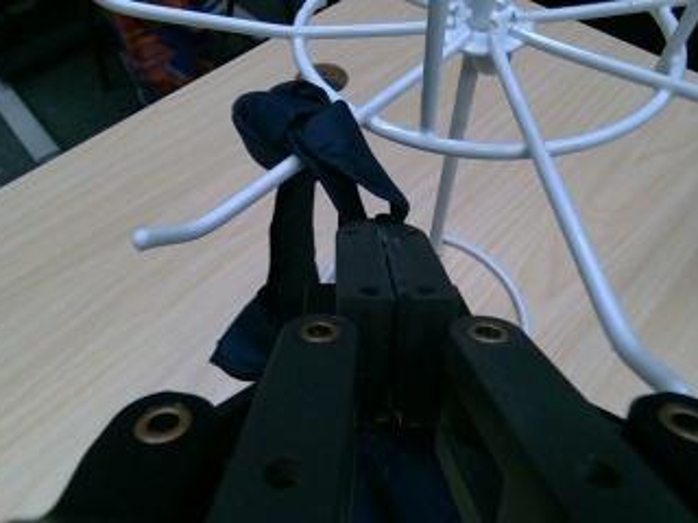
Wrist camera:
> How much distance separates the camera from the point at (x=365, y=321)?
86 mm.
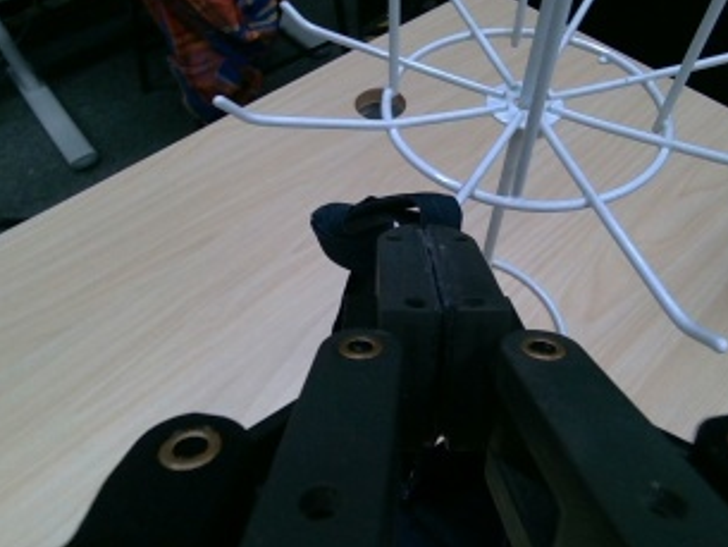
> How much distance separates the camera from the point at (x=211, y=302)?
379 mm.
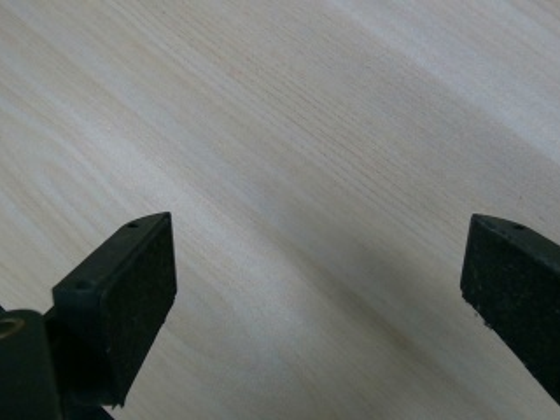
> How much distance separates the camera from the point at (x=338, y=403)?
146 mm.
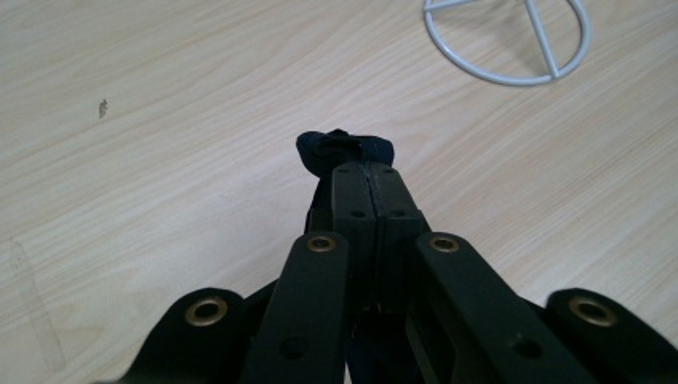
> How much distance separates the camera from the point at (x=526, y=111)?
262 mm.
